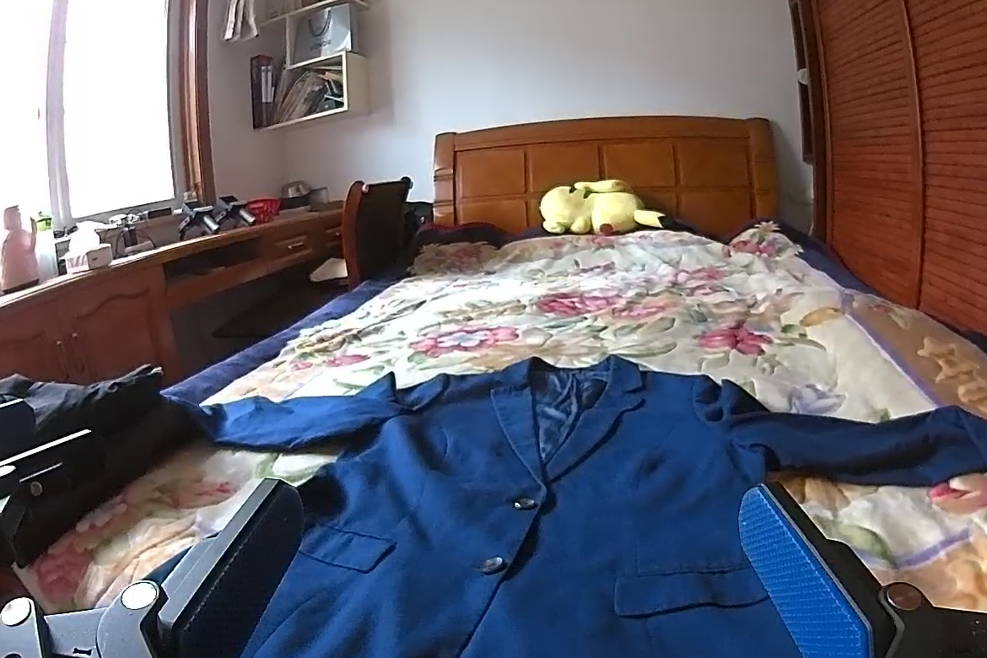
1. If this image were rotated 180 degrees, on which side of the sleeve near (255, 422) would the dark blue blazer near (517, 570) be, right or left?
left
2. Moving straight from the camera at a steady speed, which of the yellow plush toy near (588, 204) or the dark blue blazer near (517, 570) would be reached later?
the yellow plush toy
3. If crop_x is updated from the dark blue blazer near (517, 570)'s center x to the sleeve near (255, 422)'s center x, does the crop move toward the right or left?
left
4. With focus locked on the sleeve near (255, 422), does the dark blue blazer near (517, 570) sit behind the focus or in front of the focus?
in front of the focus
